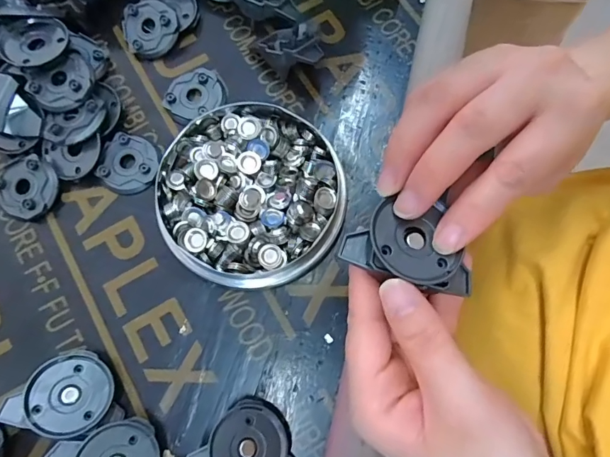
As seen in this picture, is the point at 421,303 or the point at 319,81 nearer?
the point at 421,303

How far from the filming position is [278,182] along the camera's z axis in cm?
27.3

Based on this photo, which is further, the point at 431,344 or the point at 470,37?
the point at 470,37

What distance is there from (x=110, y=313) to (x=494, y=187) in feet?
0.756

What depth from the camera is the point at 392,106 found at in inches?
11.56

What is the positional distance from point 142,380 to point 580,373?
0.277 metres

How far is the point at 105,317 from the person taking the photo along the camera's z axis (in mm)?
264

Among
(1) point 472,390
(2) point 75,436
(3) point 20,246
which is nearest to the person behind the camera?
(1) point 472,390

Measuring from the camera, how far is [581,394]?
266 millimetres

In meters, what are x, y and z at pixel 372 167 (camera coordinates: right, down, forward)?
(0.046, -0.042, 0.284)

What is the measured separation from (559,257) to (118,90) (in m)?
0.342

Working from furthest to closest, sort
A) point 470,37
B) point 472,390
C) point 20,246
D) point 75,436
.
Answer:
point 470,37 > point 20,246 > point 75,436 > point 472,390

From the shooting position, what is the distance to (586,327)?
0.904ft

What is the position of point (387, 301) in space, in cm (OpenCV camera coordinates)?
(3.3, 3.0, 16.9)

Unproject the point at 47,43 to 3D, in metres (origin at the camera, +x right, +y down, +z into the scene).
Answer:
(-0.171, -0.123, 0.282)

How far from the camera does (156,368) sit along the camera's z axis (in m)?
0.256

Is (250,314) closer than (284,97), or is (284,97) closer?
(250,314)

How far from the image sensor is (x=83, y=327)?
0.860ft

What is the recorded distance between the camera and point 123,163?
0.287 meters

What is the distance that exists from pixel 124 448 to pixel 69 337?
0.076 meters

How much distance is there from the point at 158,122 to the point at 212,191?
74mm

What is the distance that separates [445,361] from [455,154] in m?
0.081

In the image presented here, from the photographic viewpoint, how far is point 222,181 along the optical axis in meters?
0.272
